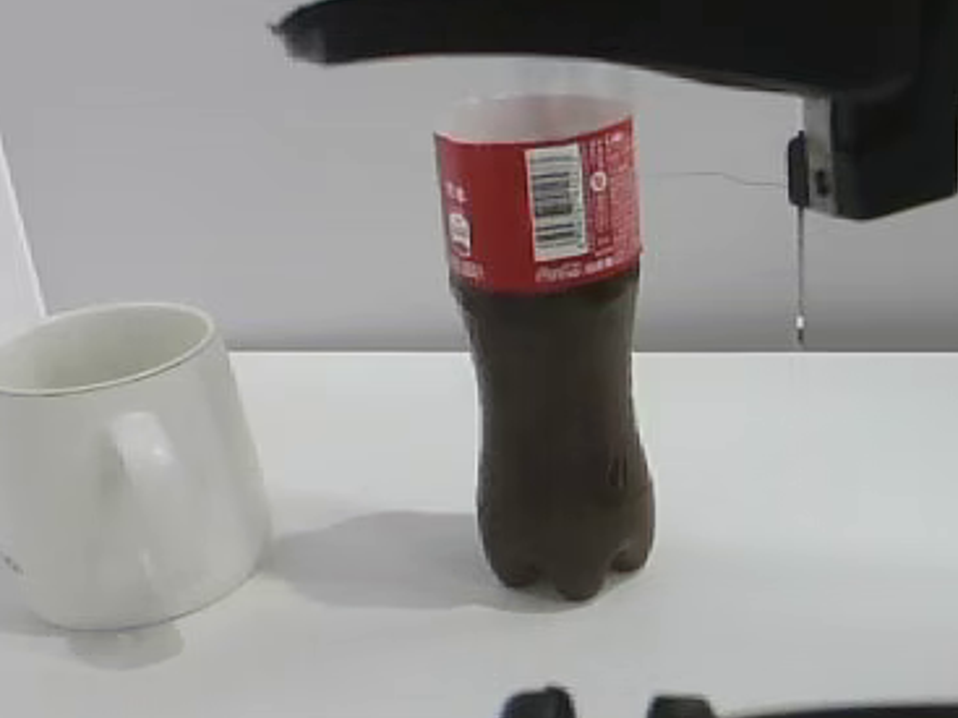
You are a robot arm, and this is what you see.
**Question:** Which of the handle near 163,484 or the white mug near 116,439 would throw a shadow covering more area if both stood equally far from a single light?
**Answer:** The white mug

**Question:** Which of the handle near 163,484 or the cola bottle near 533,171 would throw a shadow covering less area if both stood equally far from a single light?
**Answer:** The handle

**Question:** To spot the white mug near 116,439 near the beginning of an edge-to-edge sweep of the photo, should the sweep begin at the right or left edge?
**Answer:** Left

**Question:** Cutting the photo along a vertical line between the white mug near 116,439 and the cola bottle near 533,171, which half, left or right, would the cola bottle near 533,171 end up in?
**Answer:** Right

**Question:** To get rid of the handle near 163,484 with a single half-width crop, which side should I cut away, right or left?
**Answer:** Left

**Question:** Turn this picture upside down. Is the cola bottle near 533,171 then on the right or left of the handle near 163,484?
**Answer:** Left

